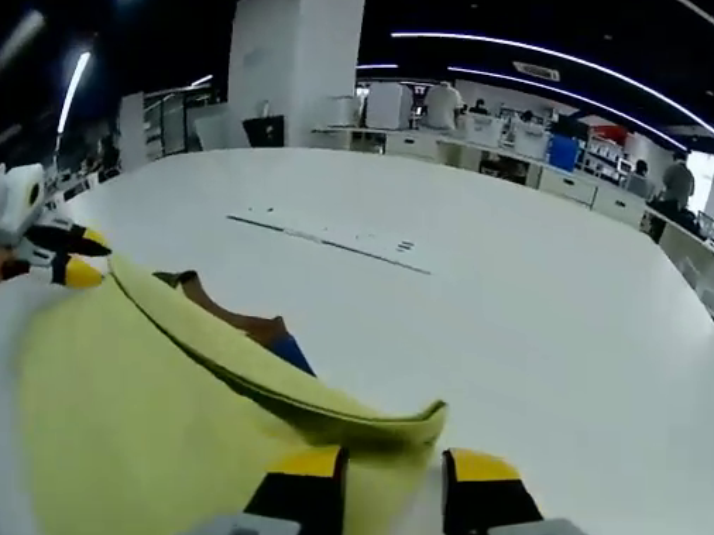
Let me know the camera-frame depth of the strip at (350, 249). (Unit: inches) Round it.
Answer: ~12 inches
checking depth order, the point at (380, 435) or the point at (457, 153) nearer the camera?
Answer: the point at (380, 435)
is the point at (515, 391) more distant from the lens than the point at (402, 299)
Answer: no
